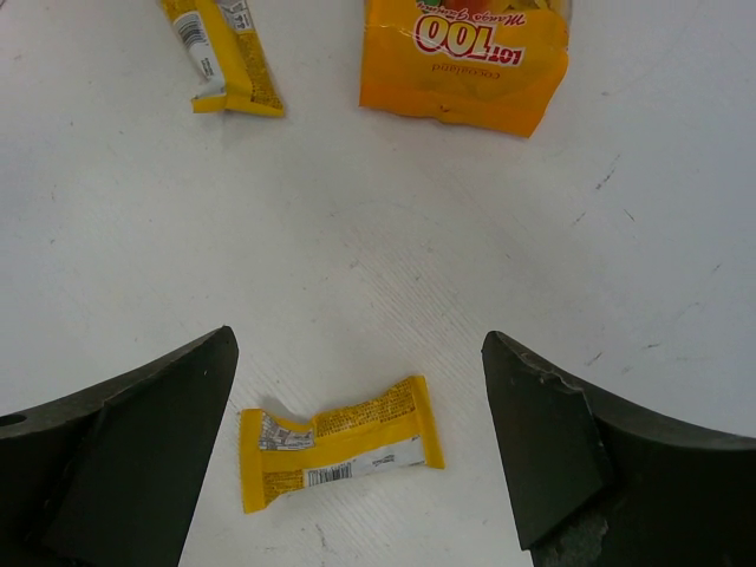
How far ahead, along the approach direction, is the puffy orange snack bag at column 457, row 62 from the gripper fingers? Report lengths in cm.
21.0
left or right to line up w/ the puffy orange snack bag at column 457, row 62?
right
